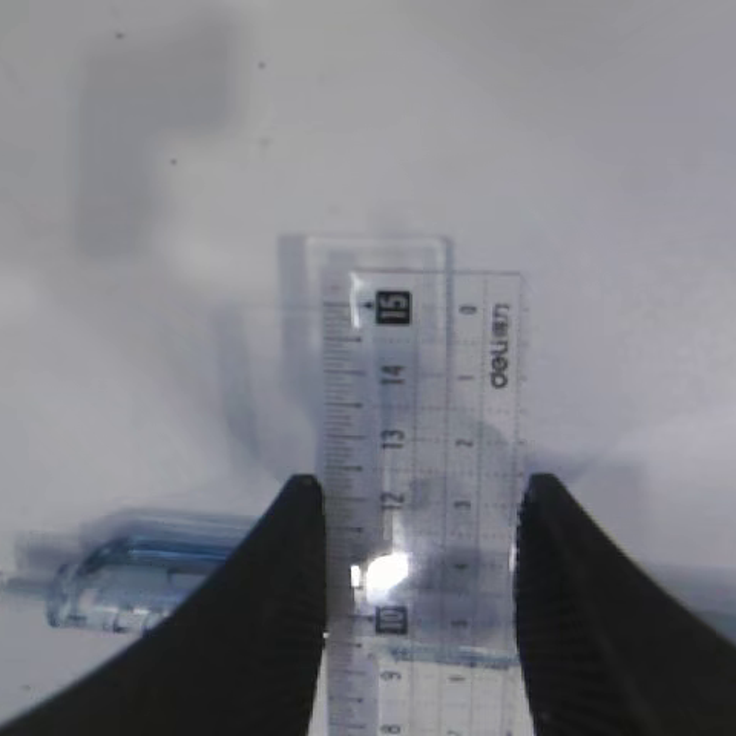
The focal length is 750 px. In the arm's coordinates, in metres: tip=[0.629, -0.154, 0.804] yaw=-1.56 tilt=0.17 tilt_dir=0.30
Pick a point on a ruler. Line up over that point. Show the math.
Ruler: at (422, 460)
Spot straight below the gripper: (418, 482)
Gap right in the picture ≈ 0.000 m
Gap up in the picture ≈ 0.004 m
Picture right, in the arm's axes = (cos(yaw), sin(yaw)) = (cos(-1.56), sin(-1.56)) = (0.011, -1.000)
Picture up, in the arm's axes = (-sin(yaw), cos(yaw)) = (1.000, 0.011)
Move = gap right × picture right + gap up × picture up = 0.000 × (0.011, -1.000) + 0.004 × (1.000, 0.011) = (0.004, 0.000) m
Goal = tip + move = (0.629, -0.154) + (0.004, 0.000) = (0.633, -0.154) m
Length of the move = √(0.004² + 0.000²) = 0.004 m
Lined up already (within 0.02 m)? 0.004 < 0.02, so yes
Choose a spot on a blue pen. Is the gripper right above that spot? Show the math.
Blue pen: at (132, 574)
Spot straight below the gripper: (418, 482)
Gap right in the picture ≈ -0.052 m
Gap up in the picture ≈ -0.020 m
Picture right, in the arm's axes = (cos(yaw), sin(yaw)) = (cos(-1.56), sin(-1.56)) = (0.011, -1.000)
Picture up, in the arm's axes = (-sin(yaw), cos(yaw)) = (1.000, 0.011)
Move = gap right × picture right + gap up × picture up = -0.052 × (0.011, -1.000) + (-0.020) × (1.000, 0.011) = (-0.021, 0.052) m
Goal = tip + move = (0.629, -0.154) + (-0.021, 0.052) = (0.608, -0.102) m
Length of the move = √((-0.021)² + 0.052²) = 0.056 m
Lined up (within 0.02 m)? 0.056 ≥ 0.02, so no
